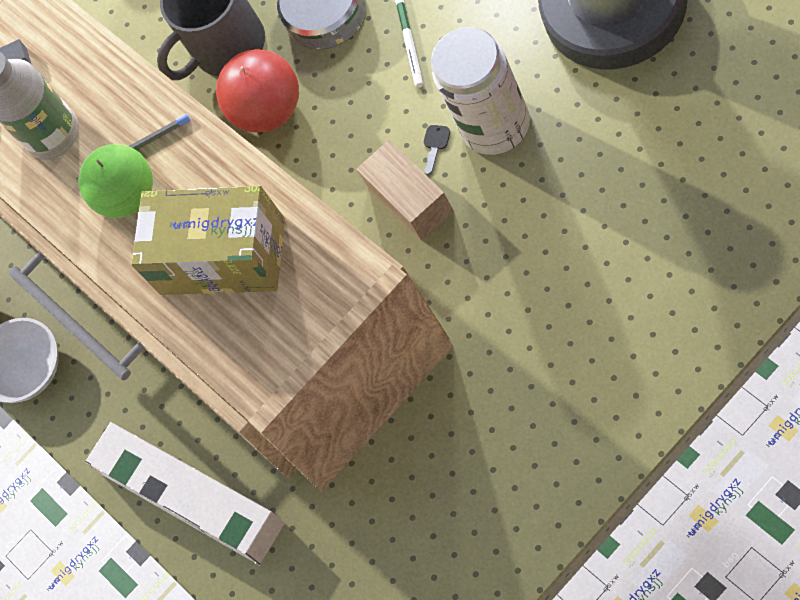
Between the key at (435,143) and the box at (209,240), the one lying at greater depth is the key.
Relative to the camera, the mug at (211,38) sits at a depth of 183 cm.
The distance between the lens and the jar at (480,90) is 167 cm.
